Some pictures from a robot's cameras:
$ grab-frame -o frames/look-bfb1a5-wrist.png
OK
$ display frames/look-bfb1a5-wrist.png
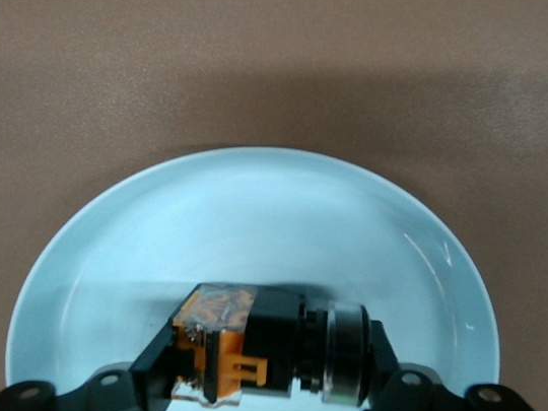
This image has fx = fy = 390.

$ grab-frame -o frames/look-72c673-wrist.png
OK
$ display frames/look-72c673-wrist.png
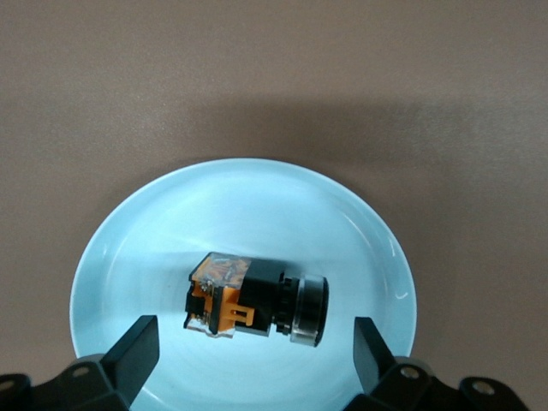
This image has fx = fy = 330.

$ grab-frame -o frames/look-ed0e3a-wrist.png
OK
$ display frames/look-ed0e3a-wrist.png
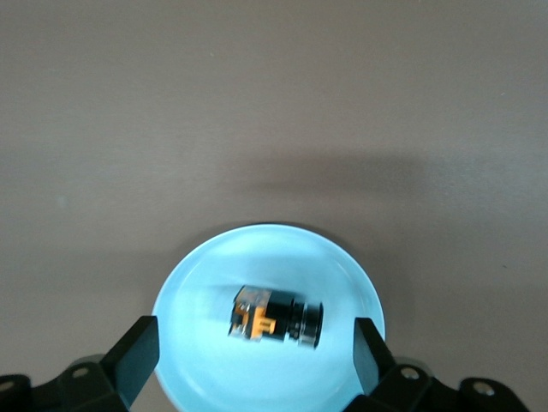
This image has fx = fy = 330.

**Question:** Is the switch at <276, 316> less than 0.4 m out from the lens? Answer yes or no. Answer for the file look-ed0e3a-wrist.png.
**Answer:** yes

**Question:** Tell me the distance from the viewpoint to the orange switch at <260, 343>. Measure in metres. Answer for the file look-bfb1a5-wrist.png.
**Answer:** I'd estimate 0.127 m.

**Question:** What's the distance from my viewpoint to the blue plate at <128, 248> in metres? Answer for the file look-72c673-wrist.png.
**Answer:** It's 0.175 m away.

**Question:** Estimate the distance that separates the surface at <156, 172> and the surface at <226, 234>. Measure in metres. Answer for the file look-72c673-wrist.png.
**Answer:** The distance is about 0.050 m.

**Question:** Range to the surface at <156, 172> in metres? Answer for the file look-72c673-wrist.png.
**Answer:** 0.175 m from the camera.

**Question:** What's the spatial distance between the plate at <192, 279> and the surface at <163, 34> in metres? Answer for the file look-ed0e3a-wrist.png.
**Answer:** roughly 0.190 m

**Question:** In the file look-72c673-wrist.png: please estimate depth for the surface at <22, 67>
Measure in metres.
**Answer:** It's 0.160 m away.

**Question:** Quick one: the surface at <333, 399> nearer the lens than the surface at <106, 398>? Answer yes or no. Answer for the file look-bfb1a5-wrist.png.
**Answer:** no

